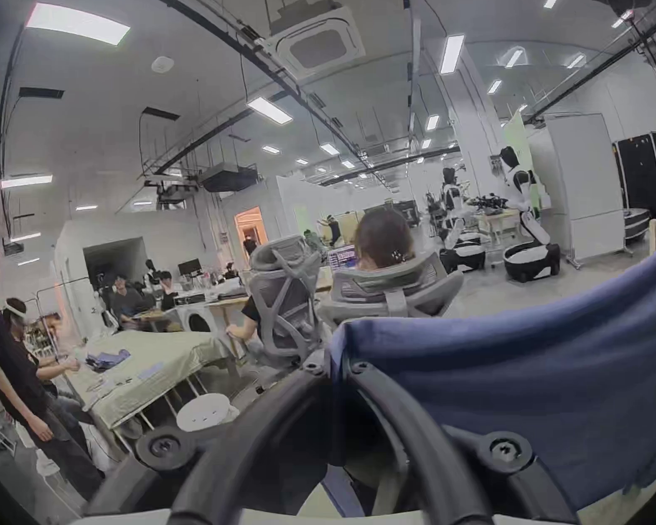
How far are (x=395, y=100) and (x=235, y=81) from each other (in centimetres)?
501.2

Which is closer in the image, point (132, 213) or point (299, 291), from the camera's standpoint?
point (299, 291)

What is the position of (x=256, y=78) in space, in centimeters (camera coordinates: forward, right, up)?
(405.8, -160.4, 403.2)

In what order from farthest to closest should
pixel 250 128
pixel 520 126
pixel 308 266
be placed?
1. pixel 250 128
2. pixel 520 126
3. pixel 308 266

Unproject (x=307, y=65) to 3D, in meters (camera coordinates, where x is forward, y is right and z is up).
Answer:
(2.335, -0.280, 2.498)

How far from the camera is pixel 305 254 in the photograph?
1.33 meters

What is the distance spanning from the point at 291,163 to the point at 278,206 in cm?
232.4

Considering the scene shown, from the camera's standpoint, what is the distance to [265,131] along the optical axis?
22.927 ft

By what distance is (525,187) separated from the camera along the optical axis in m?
1.88

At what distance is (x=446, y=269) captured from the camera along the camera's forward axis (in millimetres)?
3239

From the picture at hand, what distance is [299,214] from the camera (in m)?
7.41

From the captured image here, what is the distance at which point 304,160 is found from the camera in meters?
8.16

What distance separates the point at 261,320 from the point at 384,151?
858.7 centimetres

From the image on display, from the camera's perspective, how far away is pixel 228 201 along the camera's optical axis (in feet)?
23.79

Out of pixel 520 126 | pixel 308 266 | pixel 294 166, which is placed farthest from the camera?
pixel 294 166

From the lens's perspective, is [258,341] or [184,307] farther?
[184,307]

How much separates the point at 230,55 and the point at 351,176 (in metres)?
5.82

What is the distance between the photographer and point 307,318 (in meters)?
1.44

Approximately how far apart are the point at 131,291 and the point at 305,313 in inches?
119.47

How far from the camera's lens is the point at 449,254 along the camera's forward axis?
3146 millimetres

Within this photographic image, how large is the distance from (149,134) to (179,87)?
2156 mm

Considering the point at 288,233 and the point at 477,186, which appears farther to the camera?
the point at 288,233

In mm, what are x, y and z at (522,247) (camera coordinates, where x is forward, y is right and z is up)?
(2232, 2324, 157)
